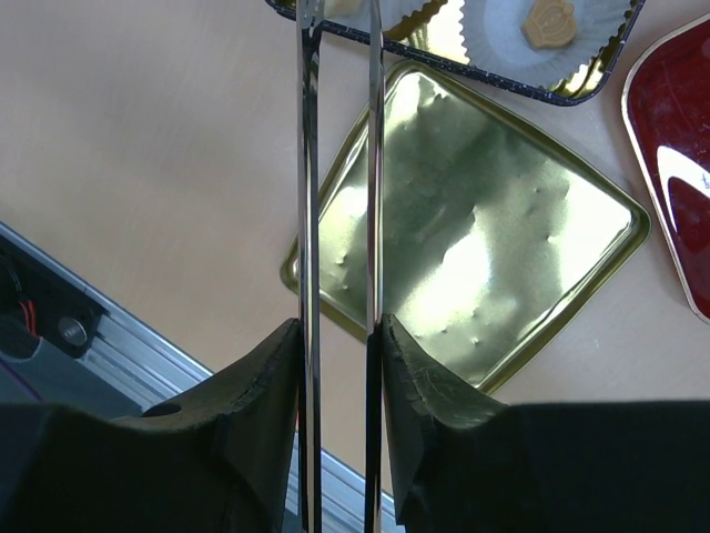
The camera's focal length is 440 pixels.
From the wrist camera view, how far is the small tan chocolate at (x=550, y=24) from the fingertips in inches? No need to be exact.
7 inches
